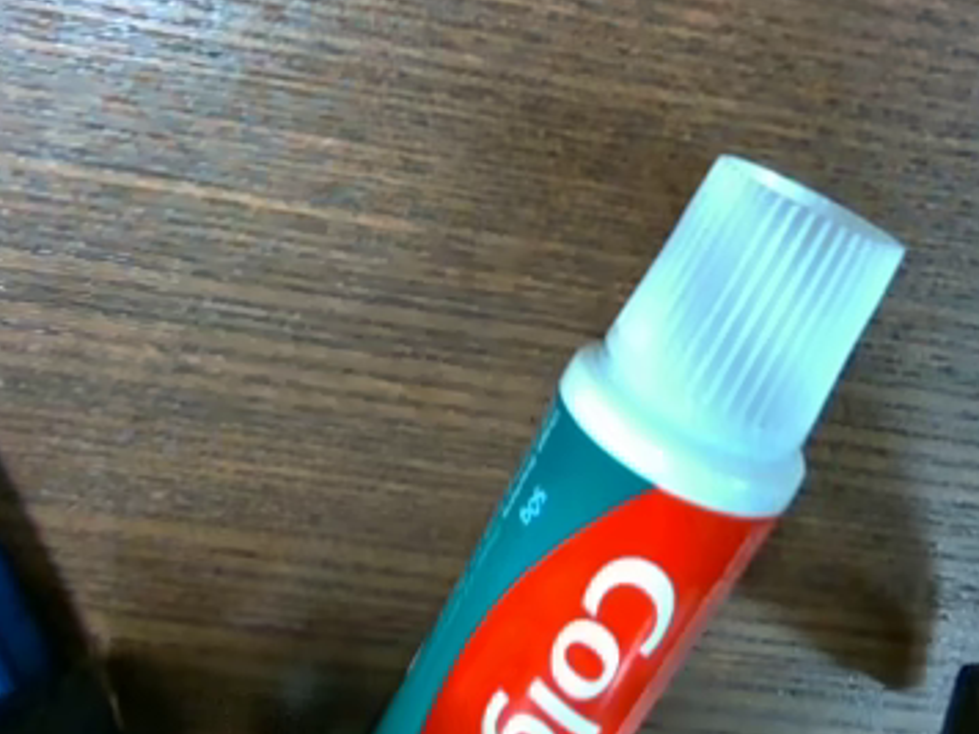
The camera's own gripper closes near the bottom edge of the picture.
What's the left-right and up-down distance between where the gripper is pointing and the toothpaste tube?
Approximately 10 millimetres right and 36 millimetres up.
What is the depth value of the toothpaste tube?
68 millimetres.
